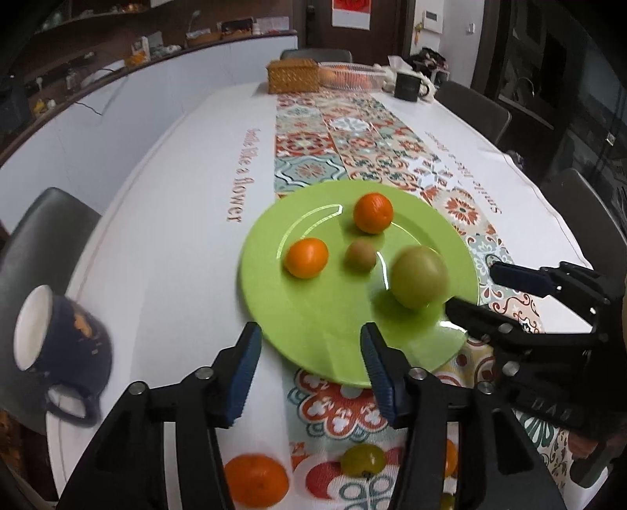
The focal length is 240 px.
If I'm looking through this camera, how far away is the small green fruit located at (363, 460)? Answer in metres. 0.108 m
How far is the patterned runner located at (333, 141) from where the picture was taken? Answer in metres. 0.373 m
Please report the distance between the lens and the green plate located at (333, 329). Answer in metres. 0.177 m
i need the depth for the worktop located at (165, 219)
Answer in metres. 0.263 m
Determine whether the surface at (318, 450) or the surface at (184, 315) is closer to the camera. the surface at (318, 450)
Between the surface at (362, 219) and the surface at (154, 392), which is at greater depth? the surface at (362, 219)
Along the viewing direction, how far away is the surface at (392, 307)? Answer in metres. 0.191 m
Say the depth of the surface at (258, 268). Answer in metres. 0.197 m
